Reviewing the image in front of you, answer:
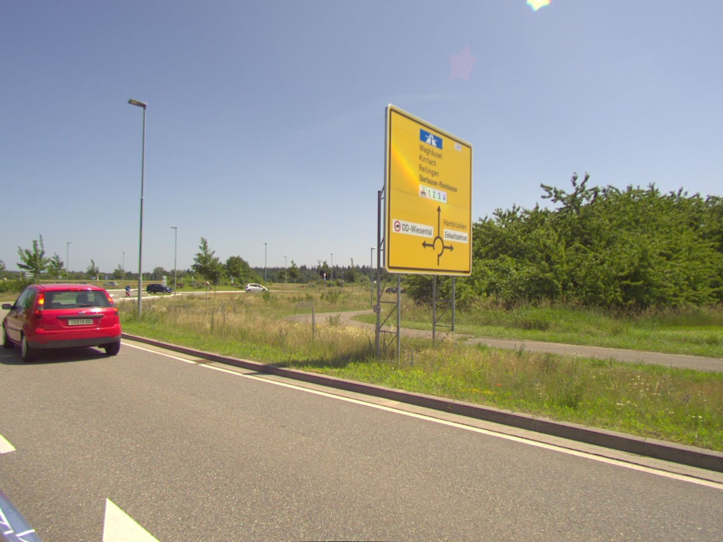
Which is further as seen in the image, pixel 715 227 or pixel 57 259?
pixel 57 259

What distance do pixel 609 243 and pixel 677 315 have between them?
471 cm

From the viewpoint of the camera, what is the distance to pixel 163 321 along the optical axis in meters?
16.0

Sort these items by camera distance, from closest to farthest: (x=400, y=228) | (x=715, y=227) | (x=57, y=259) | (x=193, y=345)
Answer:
(x=400, y=228)
(x=193, y=345)
(x=715, y=227)
(x=57, y=259)

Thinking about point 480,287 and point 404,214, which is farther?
point 480,287

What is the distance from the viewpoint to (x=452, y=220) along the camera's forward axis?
394 inches

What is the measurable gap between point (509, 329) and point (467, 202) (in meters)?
7.61

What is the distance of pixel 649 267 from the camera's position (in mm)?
20199

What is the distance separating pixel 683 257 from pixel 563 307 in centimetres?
890

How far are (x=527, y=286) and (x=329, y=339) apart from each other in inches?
460

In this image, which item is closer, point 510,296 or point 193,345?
point 193,345

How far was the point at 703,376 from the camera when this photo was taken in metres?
8.72

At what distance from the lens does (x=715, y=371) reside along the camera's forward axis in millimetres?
9566

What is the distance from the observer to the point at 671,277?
66.6 feet

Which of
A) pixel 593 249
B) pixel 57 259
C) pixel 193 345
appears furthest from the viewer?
pixel 57 259

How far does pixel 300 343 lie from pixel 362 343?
156cm

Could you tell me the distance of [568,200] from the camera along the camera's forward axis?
2305 cm

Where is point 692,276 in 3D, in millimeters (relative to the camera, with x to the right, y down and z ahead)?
(15629, 251, 21863)

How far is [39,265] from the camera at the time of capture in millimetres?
52916

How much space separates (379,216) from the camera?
8903mm

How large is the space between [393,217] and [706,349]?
30.8 feet

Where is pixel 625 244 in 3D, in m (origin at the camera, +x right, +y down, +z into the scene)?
(11.87, -1.18, 20.74)

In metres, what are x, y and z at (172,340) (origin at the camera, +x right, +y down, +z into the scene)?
(-4.99, 1.78, 11.74)
